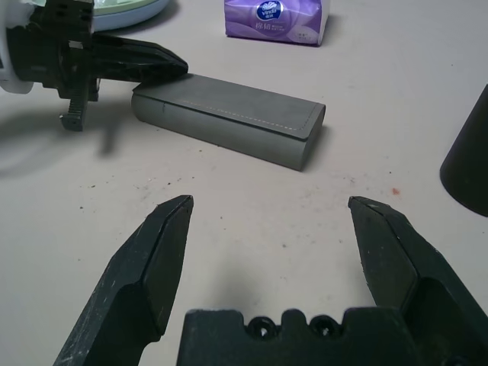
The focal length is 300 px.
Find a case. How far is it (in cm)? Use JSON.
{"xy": [228, 119], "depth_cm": 21.5}
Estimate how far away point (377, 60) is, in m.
0.32
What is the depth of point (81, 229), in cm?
18.2
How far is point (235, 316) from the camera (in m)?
0.06
